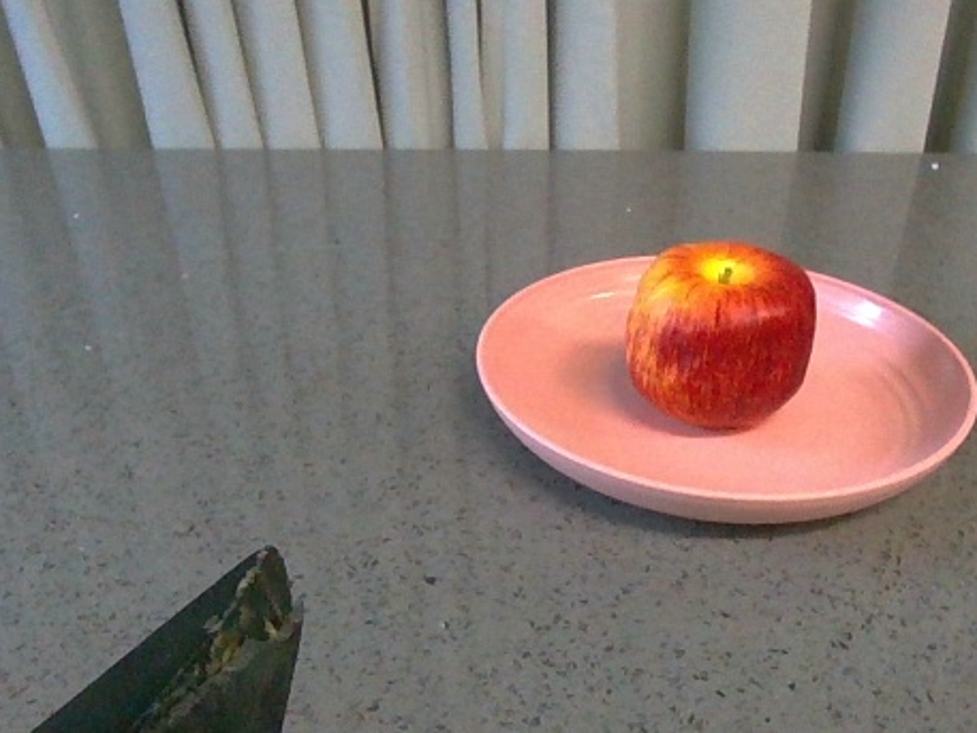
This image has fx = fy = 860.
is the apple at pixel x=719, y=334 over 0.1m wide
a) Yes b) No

b

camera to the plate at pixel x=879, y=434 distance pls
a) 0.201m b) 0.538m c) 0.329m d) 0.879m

c

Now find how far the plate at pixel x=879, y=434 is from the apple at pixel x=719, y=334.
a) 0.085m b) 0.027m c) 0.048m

a

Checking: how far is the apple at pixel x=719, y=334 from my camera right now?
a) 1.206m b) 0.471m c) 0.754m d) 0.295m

d

